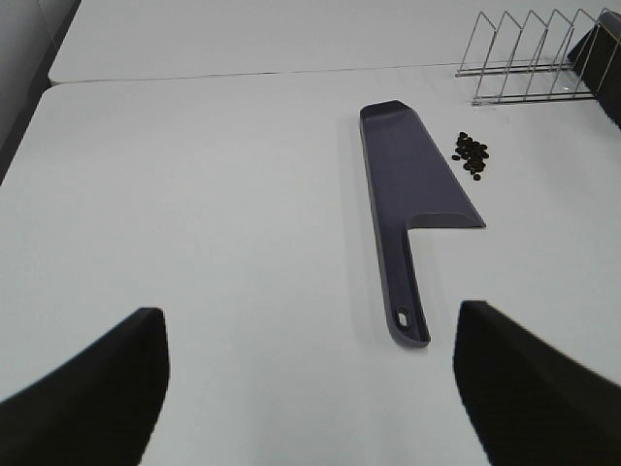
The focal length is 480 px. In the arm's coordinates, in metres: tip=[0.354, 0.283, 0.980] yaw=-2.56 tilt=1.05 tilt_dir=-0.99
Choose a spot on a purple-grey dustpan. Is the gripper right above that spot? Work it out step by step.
Purple-grey dustpan: at (408, 171)
Where the gripper would land: below the picture
Offset right in the picture ≈ 0.100 m
Offset up in the picture ≈ 0.261 m
Picture right, in the arm's axes = (cos(yaw), sin(yaw)) = (cos(-2.56), sin(-2.56)) = (-0.836, -0.549)
Picture up, in the arm's axes = (-sin(yaw), cos(yaw)) = (0.549, -0.836)
Move = offset right × picture right + offset up × picture up = 0.100 × (-0.836, -0.549) + 0.261 × (0.549, -0.836) = (0.060, -0.273) m
Goal = tip + move = (0.354, 0.283) + (0.060, -0.273) = (0.414, 0.010) m
Length of the move = √(0.060² + (-0.273)²) = 0.280 m
Lined up (within 0.02 m)? 0.280 ≥ 0.02, so no
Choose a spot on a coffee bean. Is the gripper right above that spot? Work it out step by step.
Coffee bean: at (472, 154)
Where the gripper would land: below the picture
Offset right in the picture ≈ 0.168 m
Offset up in the picture ≈ 0.292 m
Picture right, in the arm's axes = (cos(yaw), sin(yaw)) = (cos(-2.56), sin(-2.56)) = (-0.836, -0.549)
Picture up, in the arm's axes = (-sin(yaw), cos(yaw)) = (0.549, -0.836)
Move = offset right × picture right + offset up × picture up = 0.168 × (-0.836, -0.549) + 0.292 × (0.549, -0.836) = (0.020, -0.336) m
Goal = tip + move = (0.354, 0.283) + (0.020, -0.336) = (0.374, -0.053) m
Length of the move = √(0.020² + (-0.336)²) = 0.337 m
Lined up (within 0.02 m)? 0.337 ≥ 0.02, so no
